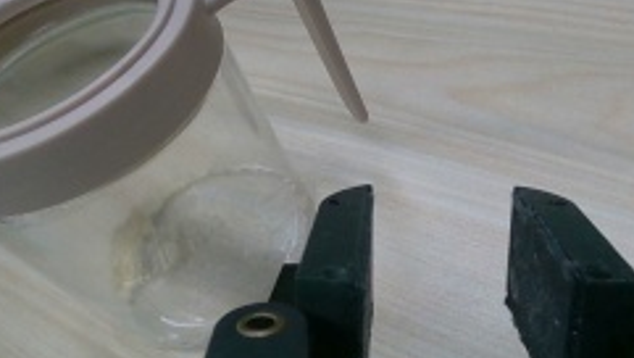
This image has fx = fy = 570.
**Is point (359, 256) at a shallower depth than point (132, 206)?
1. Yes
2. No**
1.

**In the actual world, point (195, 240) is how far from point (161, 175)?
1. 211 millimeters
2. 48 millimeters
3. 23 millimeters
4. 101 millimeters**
3.

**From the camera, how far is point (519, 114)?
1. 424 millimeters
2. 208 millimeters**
2.

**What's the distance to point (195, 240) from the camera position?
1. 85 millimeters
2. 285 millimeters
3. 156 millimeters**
3.

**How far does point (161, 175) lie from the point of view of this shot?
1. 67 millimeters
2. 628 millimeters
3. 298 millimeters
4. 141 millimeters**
4.

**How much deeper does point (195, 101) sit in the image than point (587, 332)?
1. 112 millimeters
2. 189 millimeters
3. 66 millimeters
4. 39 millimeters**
3.

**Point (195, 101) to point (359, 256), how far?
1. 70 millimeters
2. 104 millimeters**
1.

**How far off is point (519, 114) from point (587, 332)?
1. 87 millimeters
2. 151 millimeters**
2.

